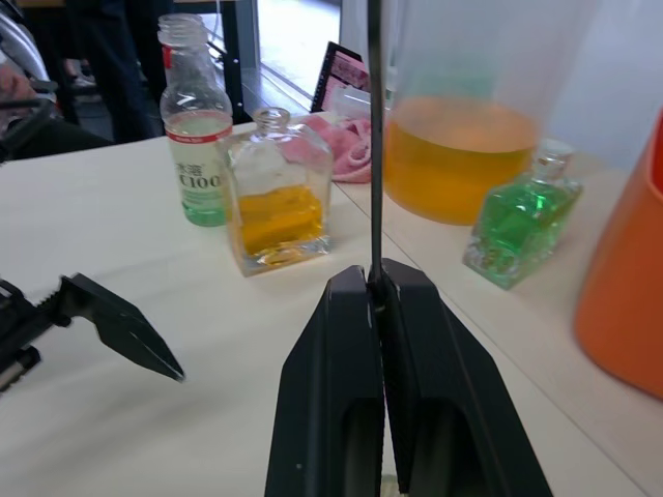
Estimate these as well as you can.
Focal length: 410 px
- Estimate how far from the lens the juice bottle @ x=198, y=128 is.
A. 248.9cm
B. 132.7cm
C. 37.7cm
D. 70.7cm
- C
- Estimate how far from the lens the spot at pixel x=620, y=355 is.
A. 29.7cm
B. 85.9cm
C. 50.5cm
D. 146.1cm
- A
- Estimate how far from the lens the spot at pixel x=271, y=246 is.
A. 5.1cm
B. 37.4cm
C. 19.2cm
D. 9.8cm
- B
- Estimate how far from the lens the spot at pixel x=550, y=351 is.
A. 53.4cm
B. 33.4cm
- B
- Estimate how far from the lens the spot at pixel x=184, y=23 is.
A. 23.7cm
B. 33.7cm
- B
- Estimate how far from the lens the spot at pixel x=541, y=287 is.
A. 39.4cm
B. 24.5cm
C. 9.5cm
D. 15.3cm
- A
